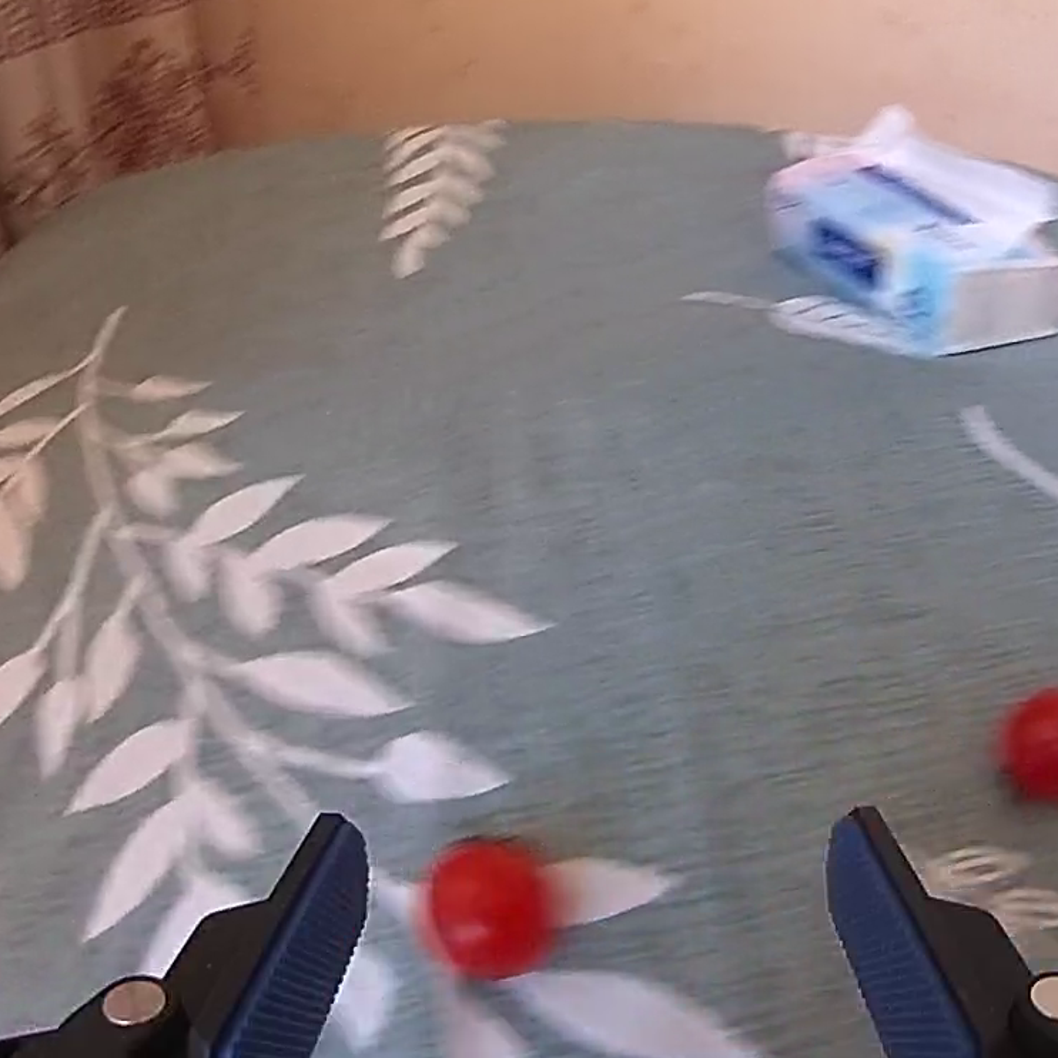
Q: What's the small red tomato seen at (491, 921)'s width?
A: 2.4 centimeters
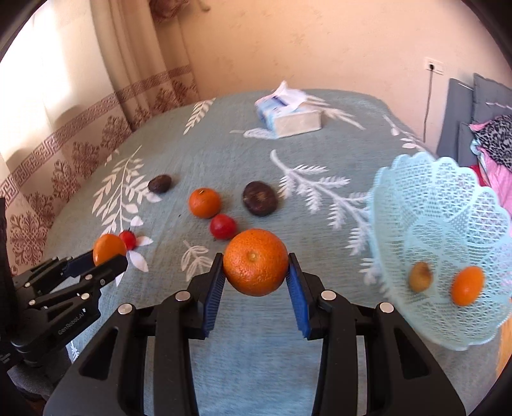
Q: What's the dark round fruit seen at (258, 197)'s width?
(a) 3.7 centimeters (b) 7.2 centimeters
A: a
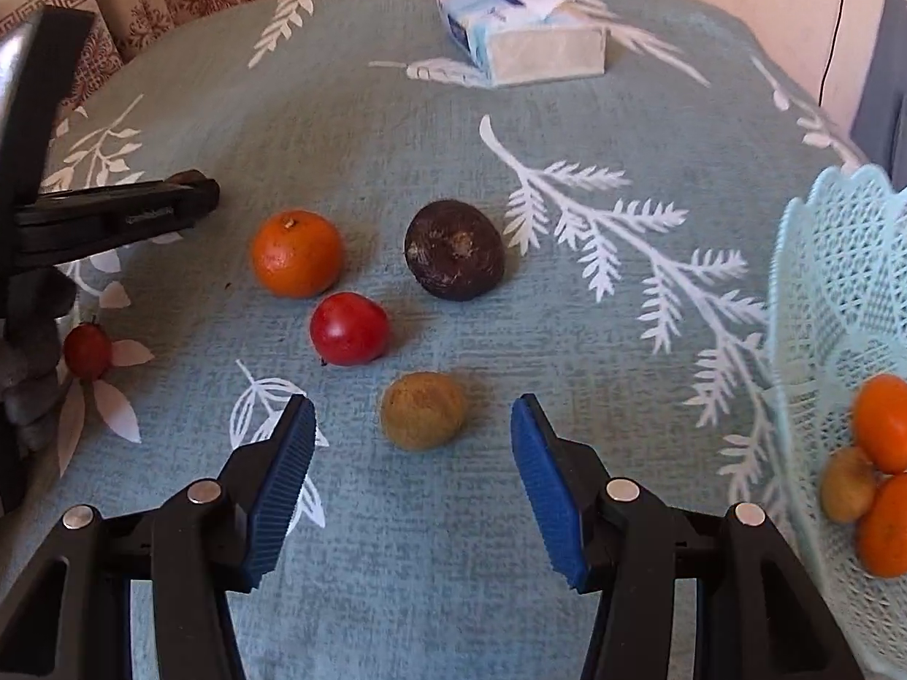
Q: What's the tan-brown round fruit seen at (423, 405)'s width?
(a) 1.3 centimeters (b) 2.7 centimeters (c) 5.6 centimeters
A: b
